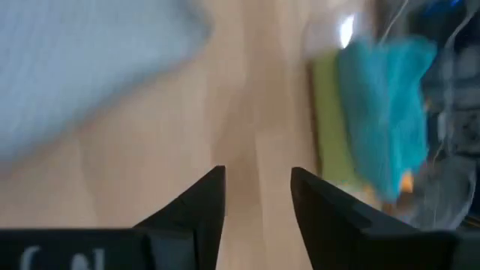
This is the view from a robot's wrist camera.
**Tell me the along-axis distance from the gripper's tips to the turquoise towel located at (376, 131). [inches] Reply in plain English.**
Roughly 4.5 in ahead of the tips.

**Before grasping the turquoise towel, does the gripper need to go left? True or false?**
false

